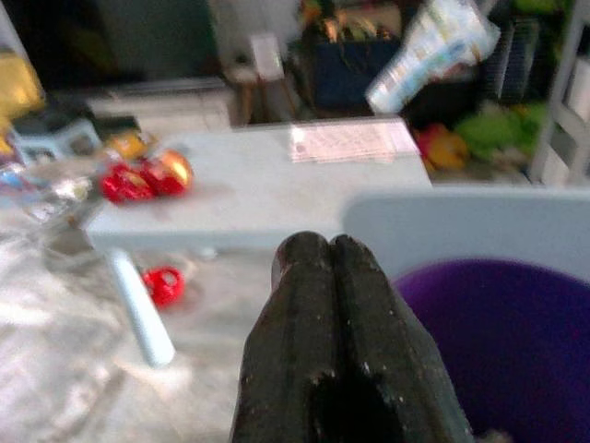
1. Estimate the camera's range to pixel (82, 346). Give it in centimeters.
Around 109.4 cm.
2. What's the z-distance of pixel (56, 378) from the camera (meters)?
Approximately 1.013 m.
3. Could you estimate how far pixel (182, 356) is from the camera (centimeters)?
103.1 cm, roughly.
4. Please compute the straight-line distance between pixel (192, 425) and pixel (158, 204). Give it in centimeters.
Roughly 52.4 cm in a straight line.
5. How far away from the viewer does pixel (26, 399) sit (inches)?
Somewhere near 38.3 in.
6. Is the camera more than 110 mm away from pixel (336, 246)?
No
